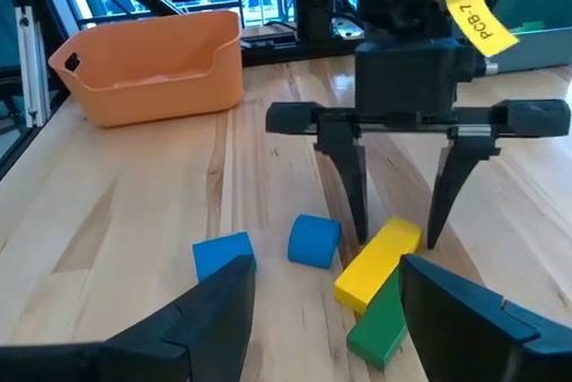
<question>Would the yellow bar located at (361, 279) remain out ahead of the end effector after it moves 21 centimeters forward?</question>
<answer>No.</answer>
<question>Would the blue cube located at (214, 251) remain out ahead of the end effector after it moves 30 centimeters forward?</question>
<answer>No.</answer>
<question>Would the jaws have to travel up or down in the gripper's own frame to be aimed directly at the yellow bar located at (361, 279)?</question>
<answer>Down.</answer>
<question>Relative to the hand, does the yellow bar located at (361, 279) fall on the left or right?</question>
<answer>Right.</answer>
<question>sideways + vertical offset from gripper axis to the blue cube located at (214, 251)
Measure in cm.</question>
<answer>6.5 centimeters left and 5.9 centimeters down.</answer>
